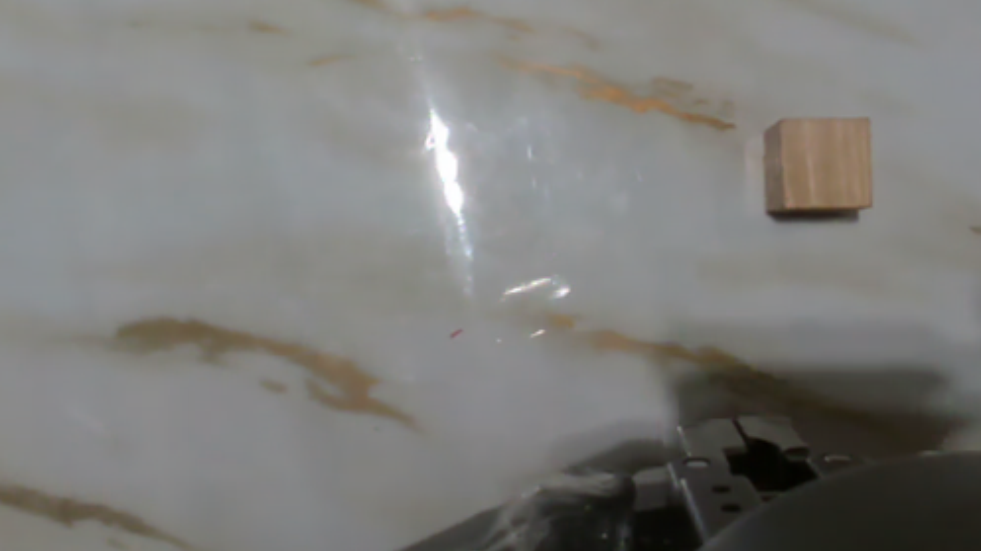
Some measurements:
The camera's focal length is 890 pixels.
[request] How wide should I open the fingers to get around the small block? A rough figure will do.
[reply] 0.03 m
